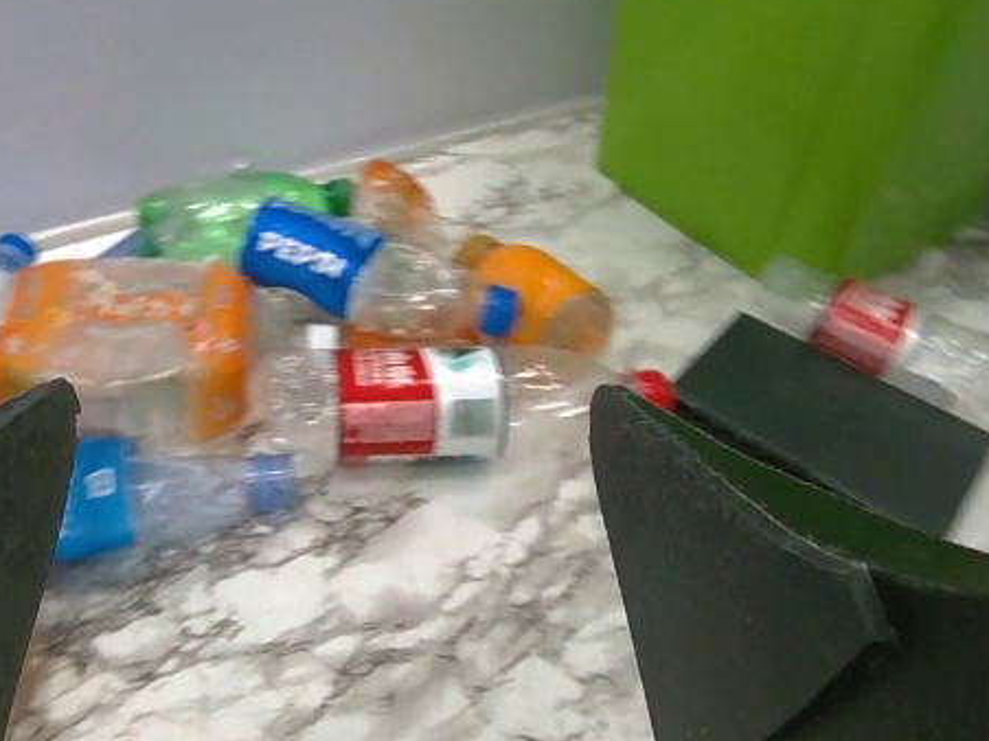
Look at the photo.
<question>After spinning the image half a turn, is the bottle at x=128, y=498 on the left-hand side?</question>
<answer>no</answer>
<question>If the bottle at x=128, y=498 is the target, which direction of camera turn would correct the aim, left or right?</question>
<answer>left</answer>
